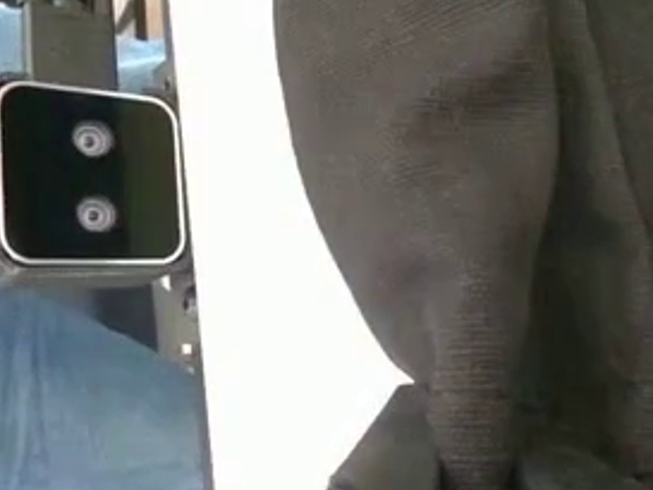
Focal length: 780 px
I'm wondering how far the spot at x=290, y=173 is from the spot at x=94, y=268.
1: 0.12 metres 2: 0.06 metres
2: 0.06 metres
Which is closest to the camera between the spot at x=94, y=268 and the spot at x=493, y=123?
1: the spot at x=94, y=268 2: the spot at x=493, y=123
2: the spot at x=493, y=123
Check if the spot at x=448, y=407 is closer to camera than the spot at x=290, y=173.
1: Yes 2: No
1: Yes
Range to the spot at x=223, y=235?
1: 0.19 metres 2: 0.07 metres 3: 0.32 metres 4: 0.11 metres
1: 0.19 metres
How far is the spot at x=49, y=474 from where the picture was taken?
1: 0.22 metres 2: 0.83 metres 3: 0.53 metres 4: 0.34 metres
2: 0.83 metres
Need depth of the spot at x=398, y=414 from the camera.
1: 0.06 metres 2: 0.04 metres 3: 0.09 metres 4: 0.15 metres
3: 0.09 metres
